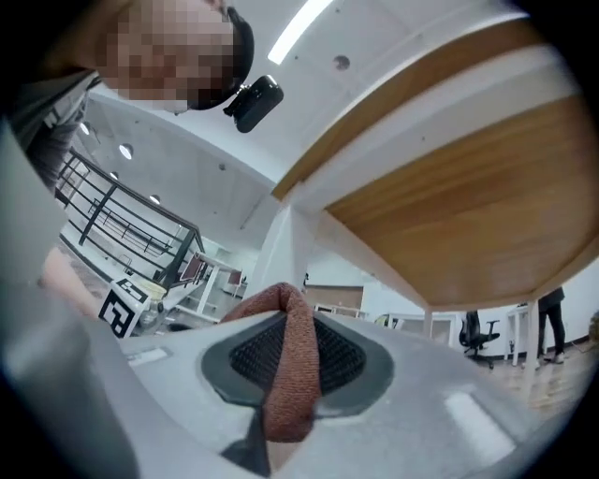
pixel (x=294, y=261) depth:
0.160 meters.
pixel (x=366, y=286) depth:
3.144 meters.
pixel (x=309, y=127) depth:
2.238 meters.
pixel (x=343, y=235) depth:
0.247 meters.
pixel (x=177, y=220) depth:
1.221 meters.
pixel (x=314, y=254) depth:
5.505 meters.
